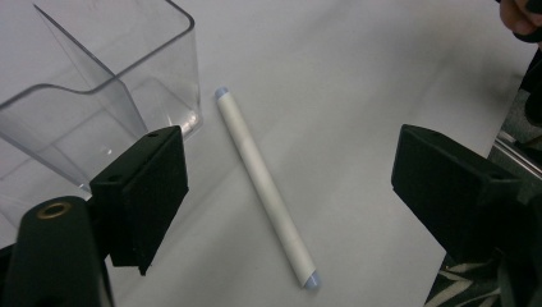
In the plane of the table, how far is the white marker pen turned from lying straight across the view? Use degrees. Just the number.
64
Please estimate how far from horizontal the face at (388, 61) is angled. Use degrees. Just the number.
0
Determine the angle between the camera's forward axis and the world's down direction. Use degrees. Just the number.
25
